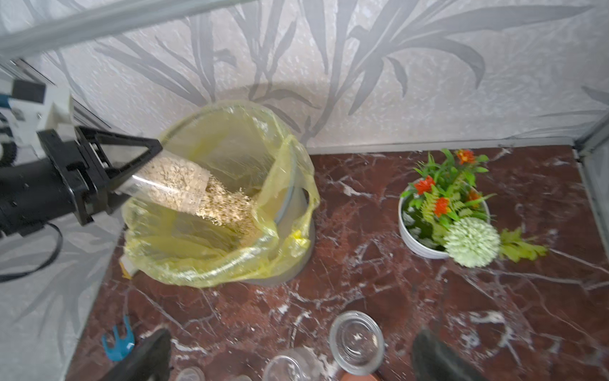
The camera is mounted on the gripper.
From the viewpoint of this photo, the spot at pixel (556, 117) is 0.522m away.
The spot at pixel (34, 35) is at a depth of 0.441m.
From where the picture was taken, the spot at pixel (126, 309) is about 0.590m away.
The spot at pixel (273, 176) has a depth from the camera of 0.300m.
